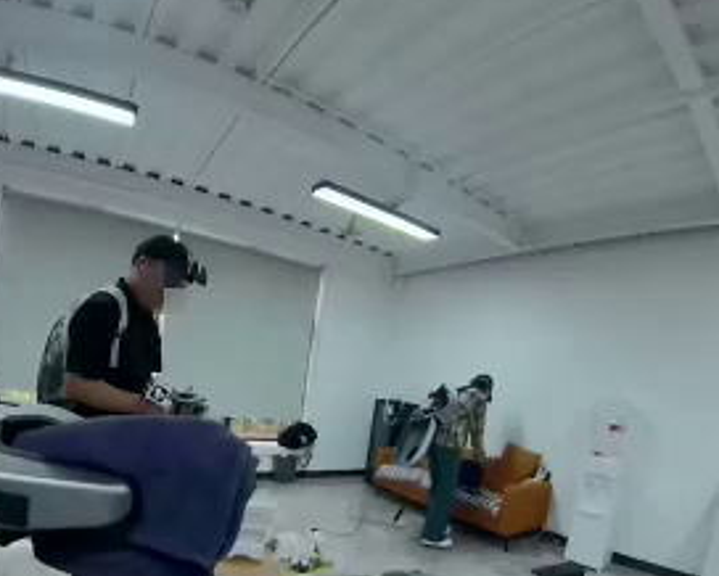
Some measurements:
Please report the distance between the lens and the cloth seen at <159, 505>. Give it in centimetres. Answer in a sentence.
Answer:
The camera is separated from the cloth seen at <159, 505> by 18.1 centimetres.
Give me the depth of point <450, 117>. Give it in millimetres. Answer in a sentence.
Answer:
The distance from the camera to point <450, 117> is 2348 millimetres.
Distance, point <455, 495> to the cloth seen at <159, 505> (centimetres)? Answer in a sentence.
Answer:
The cloth seen at <159, 505> lies at a distance from point <455, 495> of about 294.0 centimetres.
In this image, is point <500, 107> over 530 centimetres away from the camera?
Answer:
No
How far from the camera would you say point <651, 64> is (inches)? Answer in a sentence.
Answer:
From the lens, point <651, 64> is about 61.2 inches away.
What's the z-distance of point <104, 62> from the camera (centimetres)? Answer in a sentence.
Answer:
The z-distance from the camera to point <104, 62> is 177.3 centimetres.
